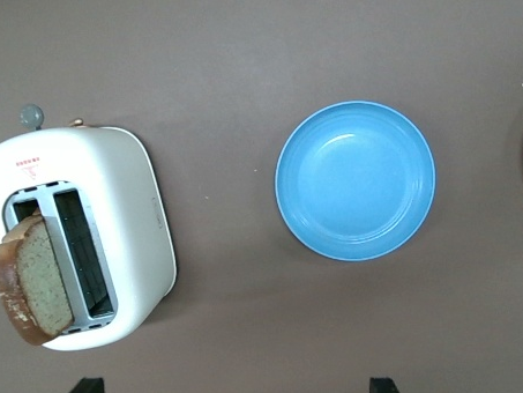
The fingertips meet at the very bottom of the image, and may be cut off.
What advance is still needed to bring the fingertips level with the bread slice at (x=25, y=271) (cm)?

The bread slice at (x=25, y=271): 21.9 centimetres.

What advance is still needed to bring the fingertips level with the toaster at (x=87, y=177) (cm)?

The toaster at (x=87, y=177): 26.8 centimetres.

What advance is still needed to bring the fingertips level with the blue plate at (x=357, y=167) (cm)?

The blue plate at (x=357, y=167): 41.7 centimetres.

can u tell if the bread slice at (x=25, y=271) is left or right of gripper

The bread slice at (x=25, y=271)? left.

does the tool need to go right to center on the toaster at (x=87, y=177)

No.

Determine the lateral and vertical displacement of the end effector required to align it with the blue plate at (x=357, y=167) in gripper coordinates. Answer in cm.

The gripper should go 12.5 centimetres right and 9.1 centimetres up.

